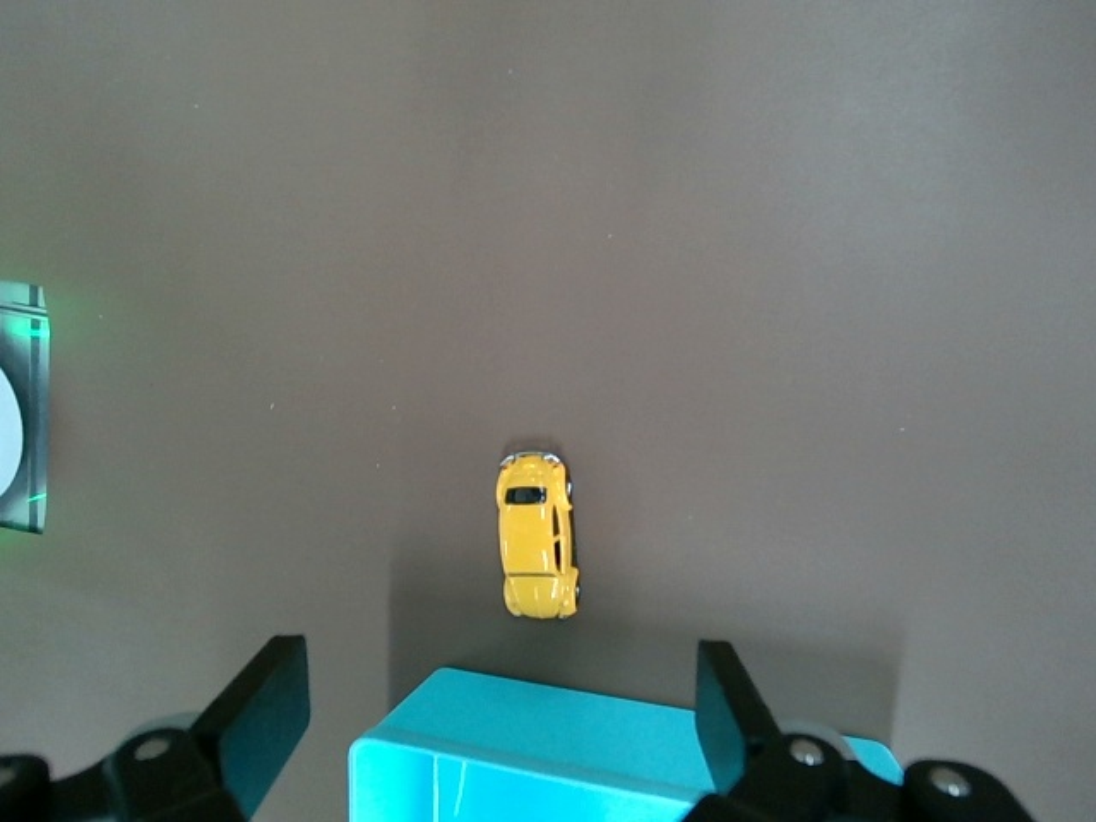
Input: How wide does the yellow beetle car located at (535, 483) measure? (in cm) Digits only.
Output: 4.6
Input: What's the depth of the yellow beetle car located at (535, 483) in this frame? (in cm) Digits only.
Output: 40.6
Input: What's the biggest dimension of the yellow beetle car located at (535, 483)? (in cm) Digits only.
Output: 10.4
